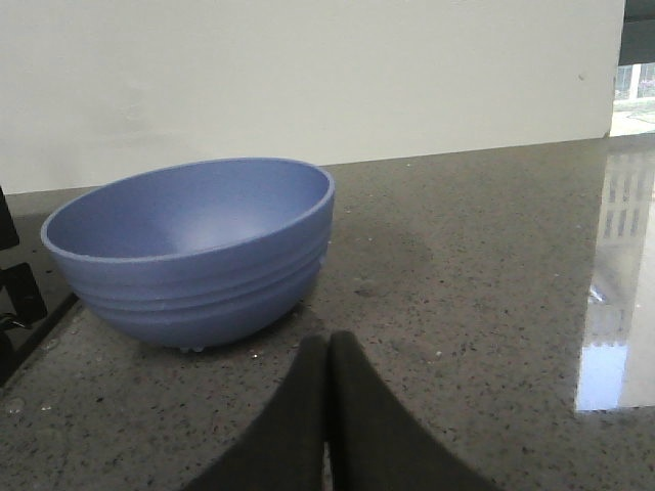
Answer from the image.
Check which of the spot at column 571, row 325 and the spot at column 206, row 272 is farther from the camera. -> the spot at column 571, row 325
distance camera the spot at column 465, row 318 -> 10.6 inches
How far is the spot at column 574, row 86 from where the picture was taken? -> 21.3 inches
